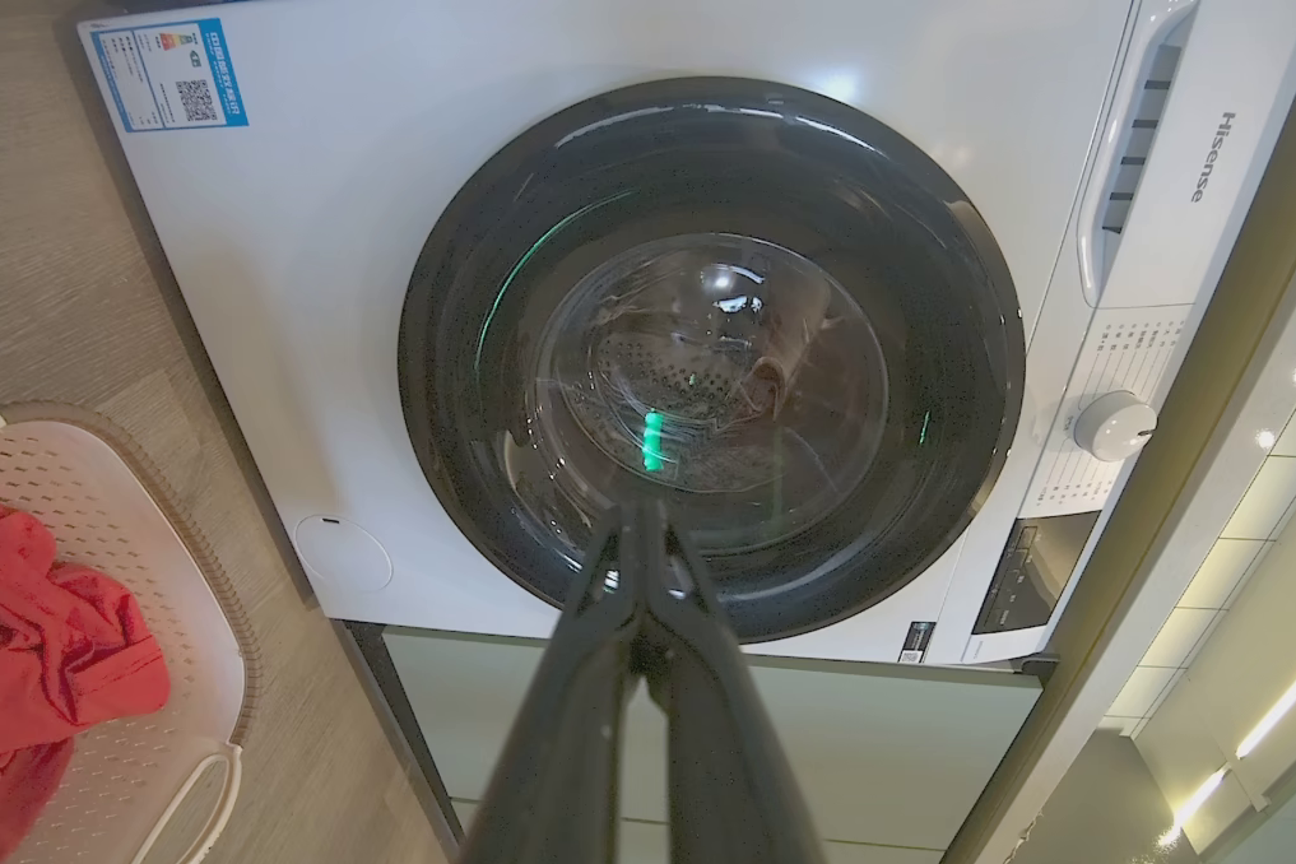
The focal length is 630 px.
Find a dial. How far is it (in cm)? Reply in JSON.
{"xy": [1114, 424], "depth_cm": 45.7}
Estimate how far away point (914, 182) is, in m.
0.364
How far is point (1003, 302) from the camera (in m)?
0.395
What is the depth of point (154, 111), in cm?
44.2
